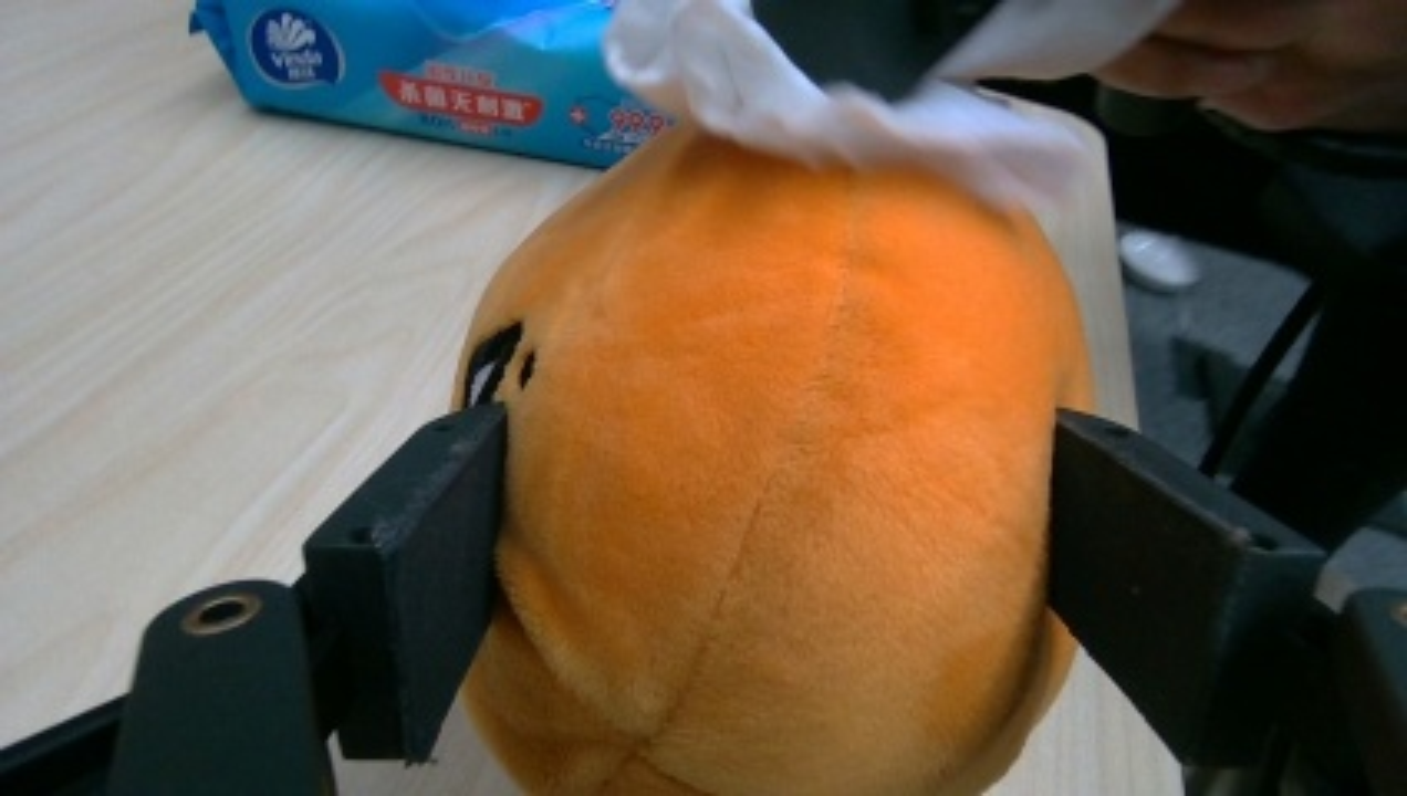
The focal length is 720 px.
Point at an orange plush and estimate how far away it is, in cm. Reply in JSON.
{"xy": [778, 343], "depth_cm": 7.3}
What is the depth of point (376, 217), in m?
0.26
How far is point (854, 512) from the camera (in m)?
0.07
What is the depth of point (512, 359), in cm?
9.1
